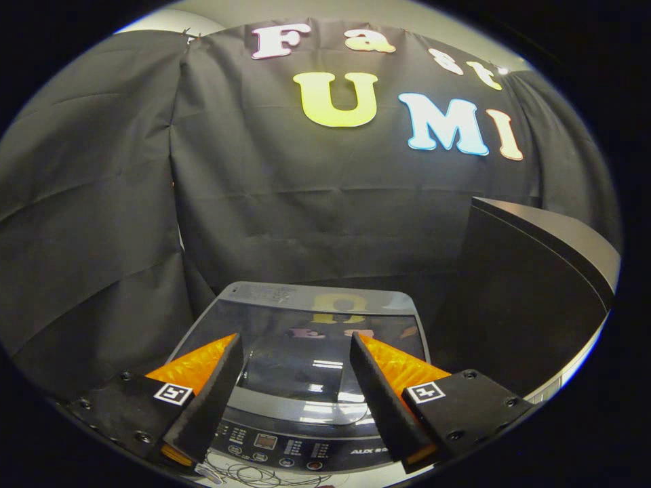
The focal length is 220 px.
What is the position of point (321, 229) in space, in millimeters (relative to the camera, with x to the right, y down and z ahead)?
(-15, -61, 803)

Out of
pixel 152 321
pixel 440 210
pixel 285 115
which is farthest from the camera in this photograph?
pixel 440 210

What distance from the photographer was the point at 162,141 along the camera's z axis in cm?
51.5

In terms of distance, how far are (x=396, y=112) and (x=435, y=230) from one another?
1.823 ft

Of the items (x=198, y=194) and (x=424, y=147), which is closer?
(x=198, y=194)

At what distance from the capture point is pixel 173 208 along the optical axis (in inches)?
23.99

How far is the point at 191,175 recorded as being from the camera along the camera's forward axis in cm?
61.5

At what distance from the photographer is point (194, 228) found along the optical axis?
2.227 feet

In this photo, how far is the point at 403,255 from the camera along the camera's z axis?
850mm

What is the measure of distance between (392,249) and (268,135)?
2.183 ft

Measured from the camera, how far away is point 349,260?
2.789 feet

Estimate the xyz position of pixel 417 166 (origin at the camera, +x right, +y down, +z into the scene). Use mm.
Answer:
(353, -336, 744)

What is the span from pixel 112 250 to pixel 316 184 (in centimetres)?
71.2

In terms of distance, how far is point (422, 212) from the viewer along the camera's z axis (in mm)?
795

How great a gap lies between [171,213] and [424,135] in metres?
0.975

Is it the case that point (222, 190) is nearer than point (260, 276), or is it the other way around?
point (222, 190)

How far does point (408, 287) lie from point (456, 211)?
0.412m

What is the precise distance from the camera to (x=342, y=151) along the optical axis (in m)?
0.732

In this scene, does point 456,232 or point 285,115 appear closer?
point 285,115

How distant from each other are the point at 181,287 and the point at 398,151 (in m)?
0.953

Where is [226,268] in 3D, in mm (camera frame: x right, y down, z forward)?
(-362, 100, 752)

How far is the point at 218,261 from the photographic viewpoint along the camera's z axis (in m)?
0.737

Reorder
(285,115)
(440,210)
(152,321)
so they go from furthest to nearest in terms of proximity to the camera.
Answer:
(440,210), (285,115), (152,321)
